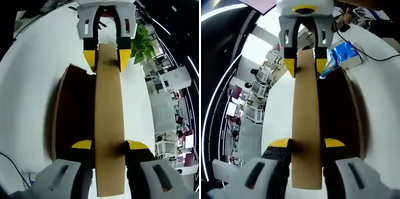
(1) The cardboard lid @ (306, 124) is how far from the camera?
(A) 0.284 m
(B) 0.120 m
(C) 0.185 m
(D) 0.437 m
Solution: B
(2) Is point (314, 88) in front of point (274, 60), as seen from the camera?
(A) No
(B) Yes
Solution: B
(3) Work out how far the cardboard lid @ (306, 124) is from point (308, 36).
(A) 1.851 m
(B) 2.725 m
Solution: B
